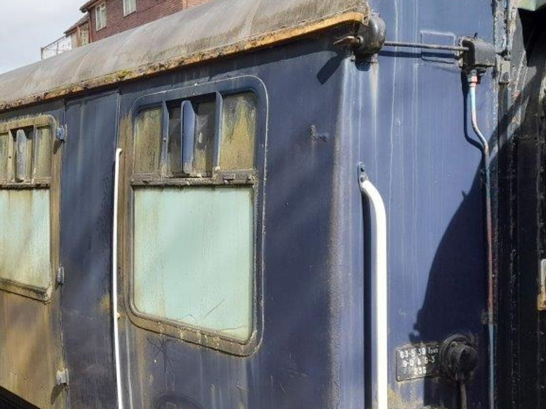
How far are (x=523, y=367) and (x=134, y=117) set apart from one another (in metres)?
2.13

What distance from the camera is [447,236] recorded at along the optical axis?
285cm

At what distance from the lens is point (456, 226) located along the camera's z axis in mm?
2869

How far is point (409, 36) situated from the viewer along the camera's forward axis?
2761mm

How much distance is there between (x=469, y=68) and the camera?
9.46ft

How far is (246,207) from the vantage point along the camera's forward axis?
300cm

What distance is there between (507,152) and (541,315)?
64 centimetres

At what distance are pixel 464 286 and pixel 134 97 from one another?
1.88 metres

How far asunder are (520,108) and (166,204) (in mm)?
1560

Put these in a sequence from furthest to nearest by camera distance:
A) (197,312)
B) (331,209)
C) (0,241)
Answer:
(0,241) → (197,312) → (331,209)

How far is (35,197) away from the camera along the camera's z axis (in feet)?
15.5

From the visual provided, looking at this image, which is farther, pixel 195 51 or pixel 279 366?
pixel 195 51

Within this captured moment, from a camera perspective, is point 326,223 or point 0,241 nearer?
point 326,223

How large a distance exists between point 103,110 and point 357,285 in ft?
6.58

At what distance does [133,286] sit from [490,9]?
6.72ft

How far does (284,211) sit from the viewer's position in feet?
9.20

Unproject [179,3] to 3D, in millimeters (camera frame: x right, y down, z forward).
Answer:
(-3703, -7914, 28981)

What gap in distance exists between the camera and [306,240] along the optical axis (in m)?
2.71

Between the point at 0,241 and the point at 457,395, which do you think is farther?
the point at 0,241

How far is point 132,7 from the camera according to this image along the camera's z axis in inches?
1269

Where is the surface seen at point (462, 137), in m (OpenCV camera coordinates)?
(0.71, -0.25, 2.90)

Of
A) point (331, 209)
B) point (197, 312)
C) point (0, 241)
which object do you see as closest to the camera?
point (331, 209)

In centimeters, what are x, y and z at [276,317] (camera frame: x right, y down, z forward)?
(1, 43, 283)
